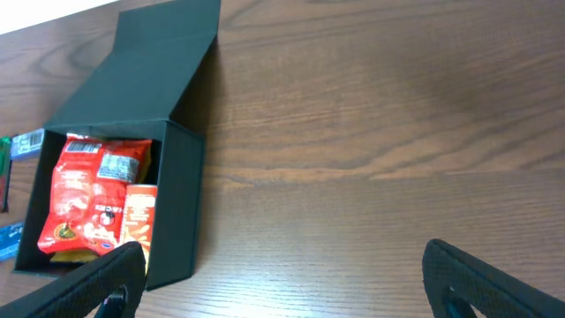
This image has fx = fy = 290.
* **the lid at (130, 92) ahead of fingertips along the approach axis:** 301 millimeters
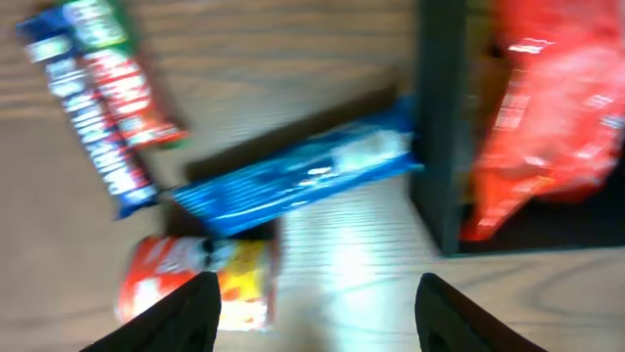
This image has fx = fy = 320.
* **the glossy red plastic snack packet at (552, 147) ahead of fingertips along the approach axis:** 89 millimeters
